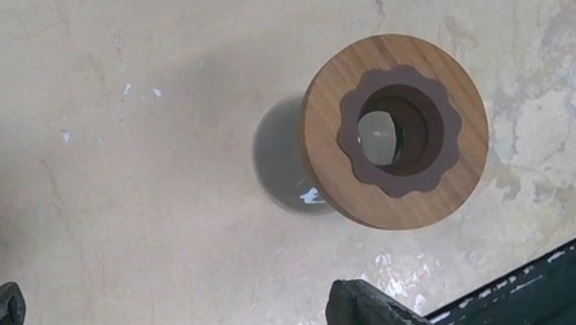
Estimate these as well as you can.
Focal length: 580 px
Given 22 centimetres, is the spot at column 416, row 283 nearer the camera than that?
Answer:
no
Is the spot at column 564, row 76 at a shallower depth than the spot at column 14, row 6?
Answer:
no
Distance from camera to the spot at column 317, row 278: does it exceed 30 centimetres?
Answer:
yes
